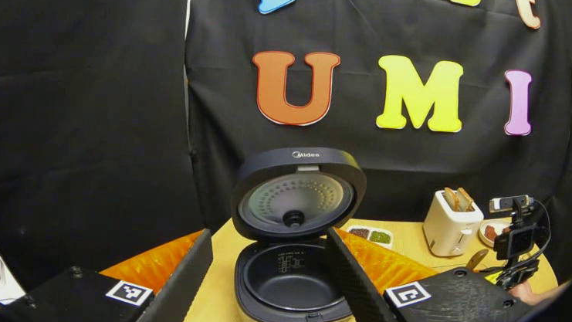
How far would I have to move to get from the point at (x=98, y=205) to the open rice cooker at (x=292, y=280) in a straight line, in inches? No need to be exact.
roughly 26 in
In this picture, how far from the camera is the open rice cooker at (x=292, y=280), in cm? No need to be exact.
About 48 cm from the camera.
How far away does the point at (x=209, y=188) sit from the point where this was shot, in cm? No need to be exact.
I'd say 107 cm.
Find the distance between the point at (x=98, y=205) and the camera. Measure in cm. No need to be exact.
Roughly 63 cm.
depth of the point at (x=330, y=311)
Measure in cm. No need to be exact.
About 30 cm.
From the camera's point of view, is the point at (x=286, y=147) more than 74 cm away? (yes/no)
yes
